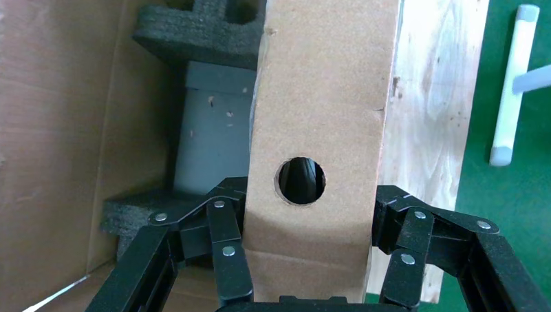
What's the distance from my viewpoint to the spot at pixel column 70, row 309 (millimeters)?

approx. 302 millimeters

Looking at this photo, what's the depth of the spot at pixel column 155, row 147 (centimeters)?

approx. 48.3 centimeters

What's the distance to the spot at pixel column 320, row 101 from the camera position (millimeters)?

approx. 116 millimeters

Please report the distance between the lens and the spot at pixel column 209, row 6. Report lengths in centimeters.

approx. 37.6 centimeters

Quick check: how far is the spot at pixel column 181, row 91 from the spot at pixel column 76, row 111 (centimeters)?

approx. 17.7 centimeters

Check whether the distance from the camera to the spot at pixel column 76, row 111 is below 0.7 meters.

yep

